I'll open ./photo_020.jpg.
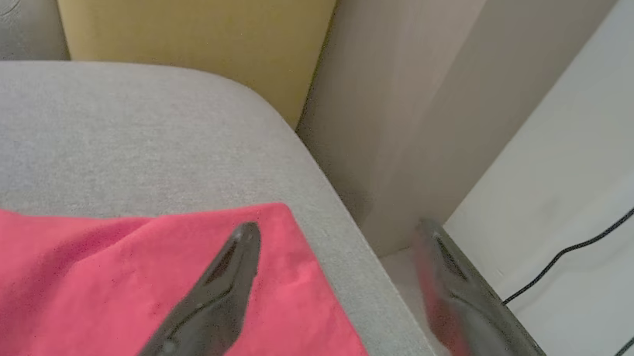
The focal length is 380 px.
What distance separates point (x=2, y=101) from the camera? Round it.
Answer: 28 cm
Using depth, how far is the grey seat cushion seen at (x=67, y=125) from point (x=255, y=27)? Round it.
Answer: 24 cm
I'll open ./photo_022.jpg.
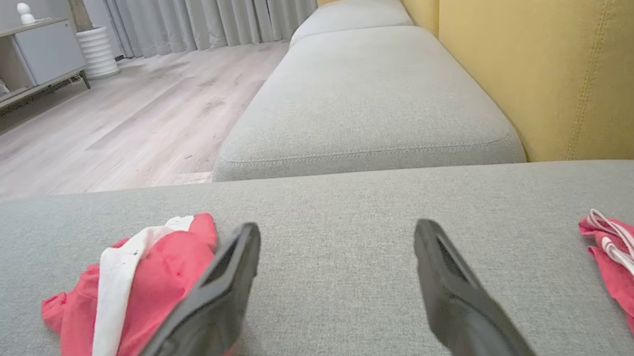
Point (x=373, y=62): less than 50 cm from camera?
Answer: No
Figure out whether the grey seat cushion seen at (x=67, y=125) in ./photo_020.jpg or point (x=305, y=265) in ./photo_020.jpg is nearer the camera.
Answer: Point (x=305, y=265) in ./photo_020.jpg
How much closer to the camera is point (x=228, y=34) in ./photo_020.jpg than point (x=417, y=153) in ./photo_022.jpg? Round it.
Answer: 19 cm
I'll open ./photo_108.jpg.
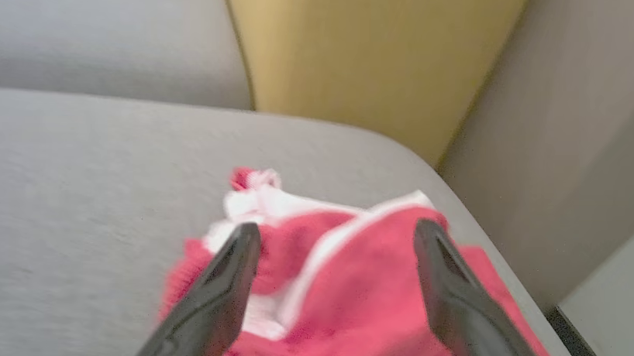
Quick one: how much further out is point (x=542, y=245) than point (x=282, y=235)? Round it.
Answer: 38 cm
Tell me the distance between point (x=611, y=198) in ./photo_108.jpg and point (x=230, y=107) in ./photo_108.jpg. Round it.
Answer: 52 cm
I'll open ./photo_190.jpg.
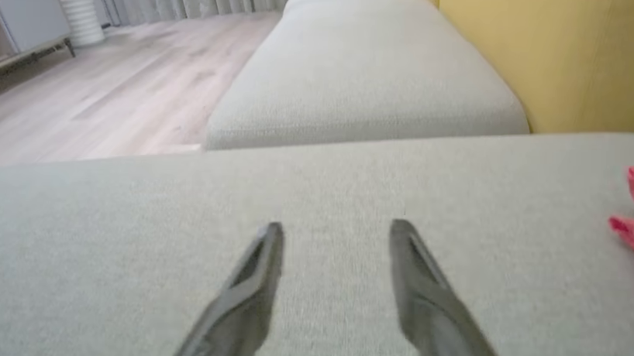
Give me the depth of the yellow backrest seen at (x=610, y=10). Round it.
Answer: 47 cm
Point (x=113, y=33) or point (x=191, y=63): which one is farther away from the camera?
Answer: Point (x=113, y=33)
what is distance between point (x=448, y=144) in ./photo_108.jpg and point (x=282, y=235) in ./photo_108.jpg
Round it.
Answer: 54 cm
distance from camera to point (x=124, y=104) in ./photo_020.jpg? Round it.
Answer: 32 cm
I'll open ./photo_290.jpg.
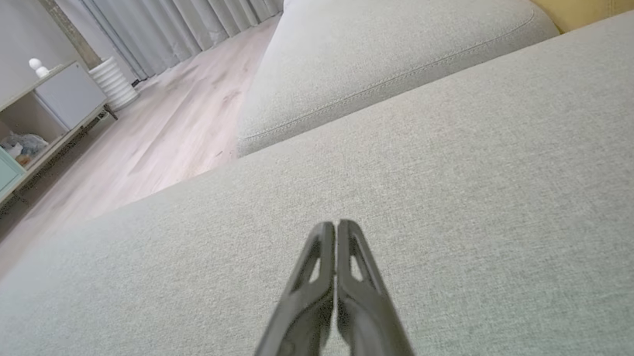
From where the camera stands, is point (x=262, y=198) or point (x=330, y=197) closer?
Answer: Point (x=330, y=197)
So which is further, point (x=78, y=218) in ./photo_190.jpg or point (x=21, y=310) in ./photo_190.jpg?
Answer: Point (x=78, y=218) in ./photo_190.jpg
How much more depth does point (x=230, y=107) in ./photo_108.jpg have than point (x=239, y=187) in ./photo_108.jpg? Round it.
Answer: 32 cm
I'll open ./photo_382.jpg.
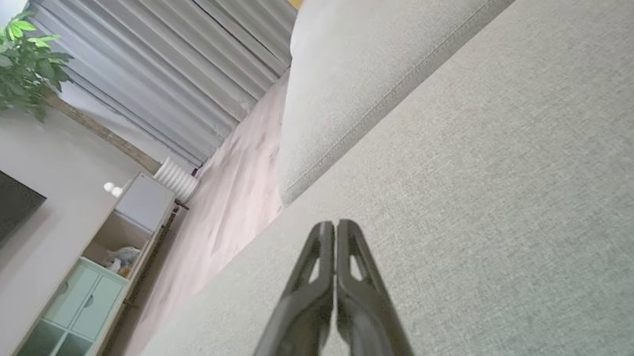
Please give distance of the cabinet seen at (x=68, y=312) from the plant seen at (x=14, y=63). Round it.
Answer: 200 cm
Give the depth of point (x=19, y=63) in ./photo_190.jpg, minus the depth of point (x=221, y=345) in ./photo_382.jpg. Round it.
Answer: 245 cm
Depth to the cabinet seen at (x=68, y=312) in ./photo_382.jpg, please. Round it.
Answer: 203 cm
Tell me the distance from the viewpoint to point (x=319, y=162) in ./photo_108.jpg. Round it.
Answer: 34 cm
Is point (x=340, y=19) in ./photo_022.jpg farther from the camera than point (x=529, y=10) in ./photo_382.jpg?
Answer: Yes
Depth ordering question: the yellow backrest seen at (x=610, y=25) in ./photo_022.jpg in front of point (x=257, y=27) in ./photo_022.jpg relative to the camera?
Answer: Yes
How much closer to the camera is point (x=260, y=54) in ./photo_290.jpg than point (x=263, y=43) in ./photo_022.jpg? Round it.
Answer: 102 cm
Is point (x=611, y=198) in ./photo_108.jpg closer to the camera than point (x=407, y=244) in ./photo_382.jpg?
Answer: No
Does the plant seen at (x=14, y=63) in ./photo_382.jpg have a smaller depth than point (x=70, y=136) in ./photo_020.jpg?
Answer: No
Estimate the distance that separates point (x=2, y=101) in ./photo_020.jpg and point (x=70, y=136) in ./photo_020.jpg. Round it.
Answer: 6 cm
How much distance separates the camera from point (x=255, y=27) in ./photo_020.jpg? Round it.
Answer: 45 cm
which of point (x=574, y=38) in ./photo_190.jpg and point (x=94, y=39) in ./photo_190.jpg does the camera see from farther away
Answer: Point (x=94, y=39) in ./photo_190.jpg
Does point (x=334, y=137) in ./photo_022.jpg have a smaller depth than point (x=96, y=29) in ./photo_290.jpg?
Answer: Yes
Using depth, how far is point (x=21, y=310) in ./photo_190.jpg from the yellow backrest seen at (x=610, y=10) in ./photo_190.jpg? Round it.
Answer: 70 cm
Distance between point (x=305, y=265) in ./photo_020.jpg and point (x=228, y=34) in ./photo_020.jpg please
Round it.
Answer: 32 cm
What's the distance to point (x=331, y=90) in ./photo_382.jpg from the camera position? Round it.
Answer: 71 cm
